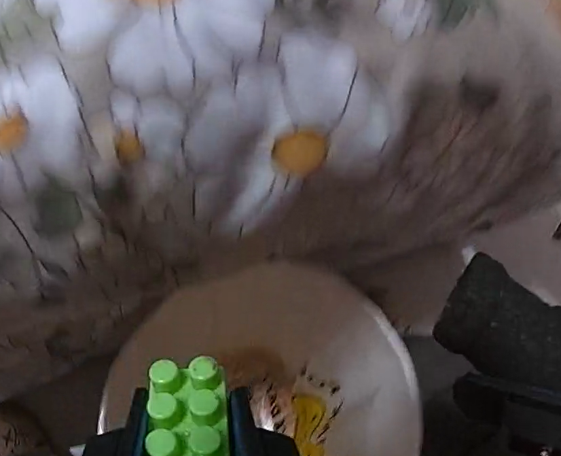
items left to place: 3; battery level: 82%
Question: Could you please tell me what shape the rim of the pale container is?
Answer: The rim of the pale container is rounded.

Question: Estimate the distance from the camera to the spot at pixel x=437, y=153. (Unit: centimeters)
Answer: About 19.1 centimetres.

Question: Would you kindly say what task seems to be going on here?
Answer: The gripper seems to be moving a toy brick into or out of a round container.

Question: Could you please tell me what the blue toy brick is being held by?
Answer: The brick is green, held by dark gripper jaws.

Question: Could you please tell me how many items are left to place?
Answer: There are 3 items left to place.

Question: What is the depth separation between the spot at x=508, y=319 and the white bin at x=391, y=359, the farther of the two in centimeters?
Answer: About 22.3 centimetres.

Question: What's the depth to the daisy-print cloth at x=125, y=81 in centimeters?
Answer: About 11.0 centimetres.

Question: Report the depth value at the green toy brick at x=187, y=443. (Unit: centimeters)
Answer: About 8.6 centimetres.

